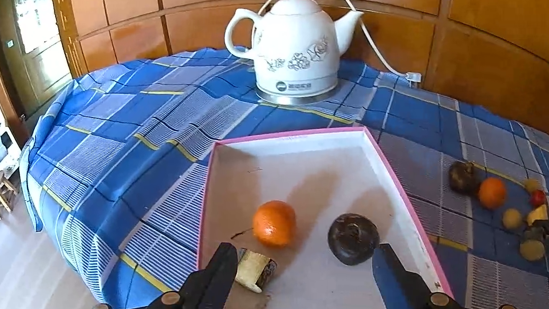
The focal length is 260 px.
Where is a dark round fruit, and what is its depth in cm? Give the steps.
Pixel: (353, 237)
Edges: (335, 256), (370, 220)
Size in the image = √((370 - 335)² + (256 - 220)²) = 50 px
True size ≈ 4.2 cm
Distance from the camera = focal length · true size / size in the image = 260 · 4.2 / 50 = 21.8 cm
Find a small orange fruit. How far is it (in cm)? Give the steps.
Pixel: (274, 220)
Edges: (274, 200), (274, 246)
Size in the image = 246 - 200 = 46 px
True size ≈ 3.8 cm
Distance from the camera = focal length · true size / size in the image = 260 · 3.8 / 46 = 21.5 cm
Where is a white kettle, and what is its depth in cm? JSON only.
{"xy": [297, 44], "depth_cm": 34.8}
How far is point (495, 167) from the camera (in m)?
0.317
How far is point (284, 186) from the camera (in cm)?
28.0
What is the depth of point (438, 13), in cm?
38.3
